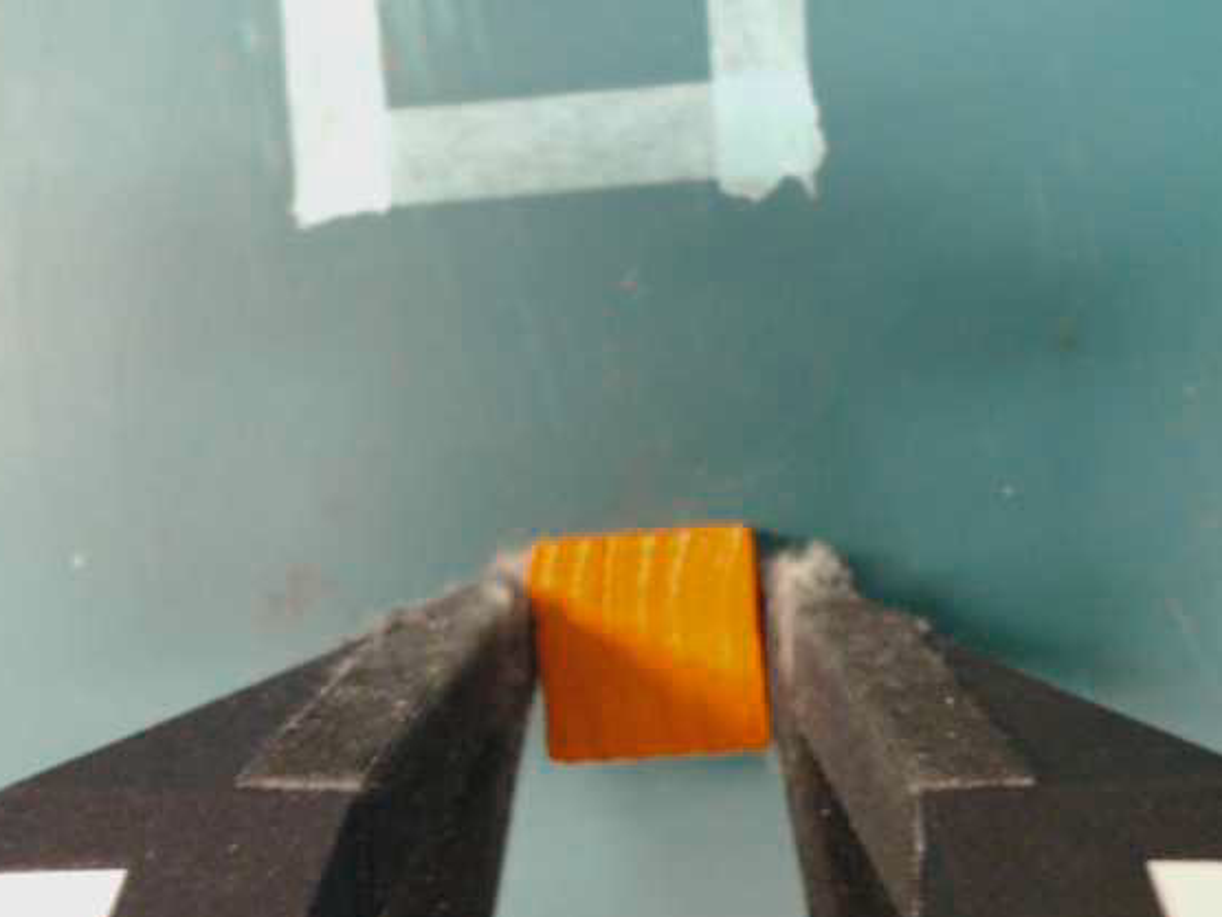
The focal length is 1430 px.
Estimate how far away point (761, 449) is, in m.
0.174
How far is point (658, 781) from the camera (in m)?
0.176
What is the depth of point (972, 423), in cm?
17.4
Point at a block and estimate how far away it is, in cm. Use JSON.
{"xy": [645, 638], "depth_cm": 17.0}
